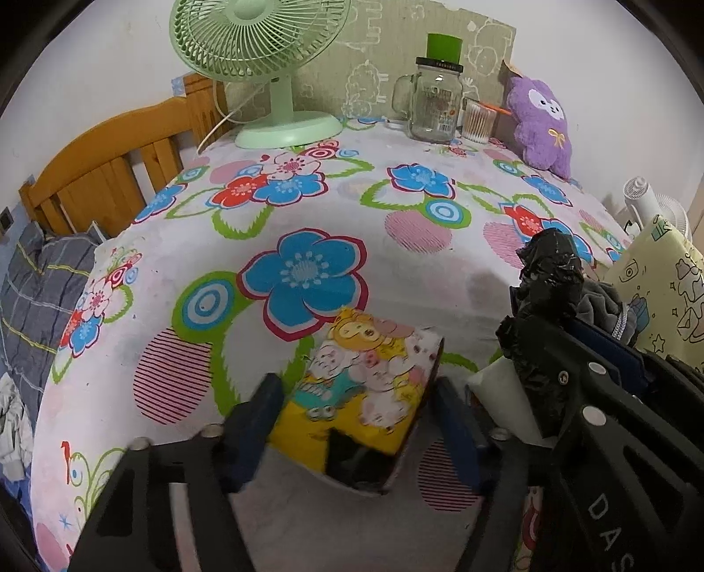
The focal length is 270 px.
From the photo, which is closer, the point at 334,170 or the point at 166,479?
the point at 166,479

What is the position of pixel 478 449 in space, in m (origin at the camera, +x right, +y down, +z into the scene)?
(0.037, 0.042, 0.066)

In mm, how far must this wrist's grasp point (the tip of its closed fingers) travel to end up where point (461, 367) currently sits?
57

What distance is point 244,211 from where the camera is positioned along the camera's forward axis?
0.215 metres

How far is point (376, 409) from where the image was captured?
9.1 centimetres

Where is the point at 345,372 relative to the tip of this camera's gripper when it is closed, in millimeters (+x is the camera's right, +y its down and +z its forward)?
(-3, -10, -31)

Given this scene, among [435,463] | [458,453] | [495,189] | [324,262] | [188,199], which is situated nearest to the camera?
[458,453]

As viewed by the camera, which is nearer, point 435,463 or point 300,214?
point 435,463

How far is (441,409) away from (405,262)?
0.354ft

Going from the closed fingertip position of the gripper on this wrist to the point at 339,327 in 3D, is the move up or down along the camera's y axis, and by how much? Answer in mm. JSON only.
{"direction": "up", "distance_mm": 26}

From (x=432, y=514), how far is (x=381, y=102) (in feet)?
1.907

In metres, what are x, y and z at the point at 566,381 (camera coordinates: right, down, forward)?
(0.070, 0.024, 0.067)

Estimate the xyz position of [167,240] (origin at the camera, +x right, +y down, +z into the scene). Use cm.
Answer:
(-16.5, -5.9, 19.2)

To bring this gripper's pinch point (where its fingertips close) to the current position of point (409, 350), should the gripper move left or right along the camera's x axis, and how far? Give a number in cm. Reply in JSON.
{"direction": "right", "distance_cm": 2.2}

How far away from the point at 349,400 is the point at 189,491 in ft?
0.205

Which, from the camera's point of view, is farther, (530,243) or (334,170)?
(334,170)

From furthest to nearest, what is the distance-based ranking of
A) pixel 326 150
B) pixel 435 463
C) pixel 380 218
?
pixel 326 150 → pixel 380 218 → pixel 435 463

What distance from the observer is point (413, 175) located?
0.267 metres

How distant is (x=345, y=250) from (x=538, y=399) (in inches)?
5.84

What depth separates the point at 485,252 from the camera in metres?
0.190

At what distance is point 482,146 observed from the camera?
37.3 centimetres

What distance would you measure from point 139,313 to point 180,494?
4.91 inches

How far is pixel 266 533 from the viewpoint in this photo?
81 millimetres

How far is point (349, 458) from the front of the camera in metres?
0.082

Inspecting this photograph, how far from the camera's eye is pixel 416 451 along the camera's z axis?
4.22 inches

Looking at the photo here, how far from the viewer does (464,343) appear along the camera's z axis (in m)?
0.142

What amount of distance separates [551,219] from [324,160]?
276 millimetres
